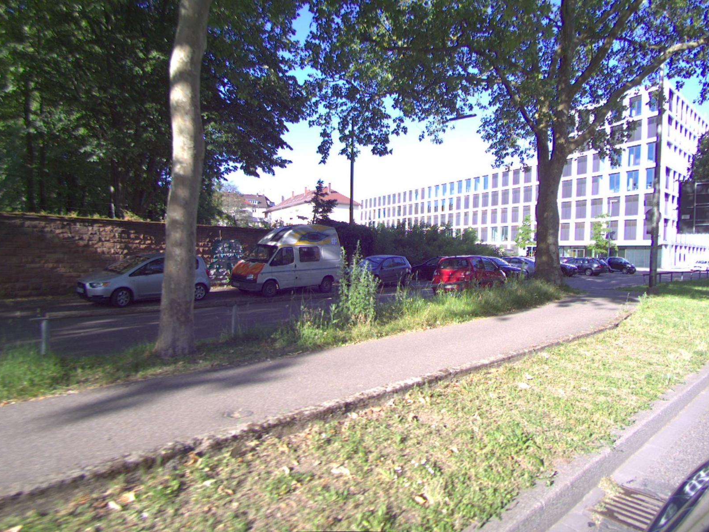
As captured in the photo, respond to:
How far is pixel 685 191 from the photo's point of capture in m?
18.5

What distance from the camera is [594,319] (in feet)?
28.1

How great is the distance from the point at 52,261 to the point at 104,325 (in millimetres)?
6356

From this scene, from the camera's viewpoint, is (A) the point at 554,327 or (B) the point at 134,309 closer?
(B) the point at 134,309

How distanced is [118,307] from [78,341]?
8.68 feet

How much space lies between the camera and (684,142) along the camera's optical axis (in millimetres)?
64814

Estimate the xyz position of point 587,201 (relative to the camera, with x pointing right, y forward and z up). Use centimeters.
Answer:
(3660, 6994, 968)

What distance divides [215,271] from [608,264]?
32.8 meters

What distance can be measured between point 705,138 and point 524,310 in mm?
29067

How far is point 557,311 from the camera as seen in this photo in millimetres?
10046

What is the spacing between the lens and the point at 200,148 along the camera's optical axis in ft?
18.5

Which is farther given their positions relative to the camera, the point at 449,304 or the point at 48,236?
the point at 48,236

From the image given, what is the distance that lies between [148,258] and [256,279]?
12.2 feet

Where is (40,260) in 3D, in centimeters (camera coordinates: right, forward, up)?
(-986, 1356, 17)

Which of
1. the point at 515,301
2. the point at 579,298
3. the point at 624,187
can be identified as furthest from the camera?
the point at 624,187

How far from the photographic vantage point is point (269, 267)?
1593 cm

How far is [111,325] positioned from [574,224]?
7505 cm

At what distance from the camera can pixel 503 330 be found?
7452 millimetres

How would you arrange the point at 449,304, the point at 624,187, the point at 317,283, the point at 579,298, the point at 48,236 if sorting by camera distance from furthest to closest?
1. the point at 624,187
2. the point at 317,283
3. the point at 48,236
4. the point at 579,298
5. the point at 449,304

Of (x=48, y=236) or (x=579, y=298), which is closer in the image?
(x=579, y=298)

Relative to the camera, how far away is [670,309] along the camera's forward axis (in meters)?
10.6

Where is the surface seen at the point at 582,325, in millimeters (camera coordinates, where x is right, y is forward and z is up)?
(4049, 7952, -1009)

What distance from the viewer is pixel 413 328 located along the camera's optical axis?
25.0ft
